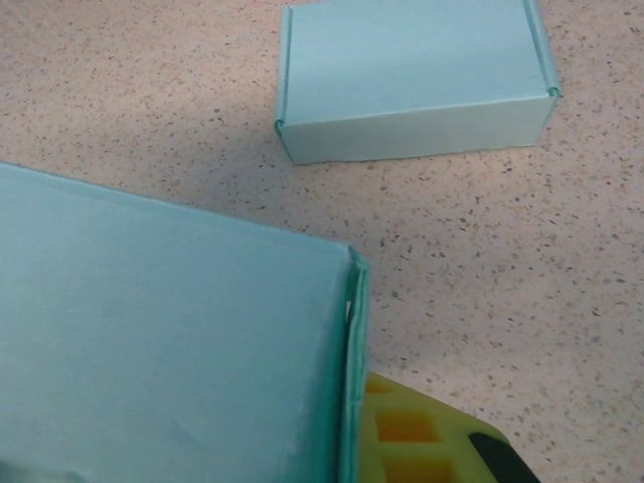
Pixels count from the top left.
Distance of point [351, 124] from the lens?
About 22.1 cm

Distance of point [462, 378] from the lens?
About 19.5 cm

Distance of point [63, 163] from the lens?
About 30.6 cm

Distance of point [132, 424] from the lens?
About 5.2 cm

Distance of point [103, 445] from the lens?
About 5.0 cm

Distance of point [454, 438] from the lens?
About 6.1 cm

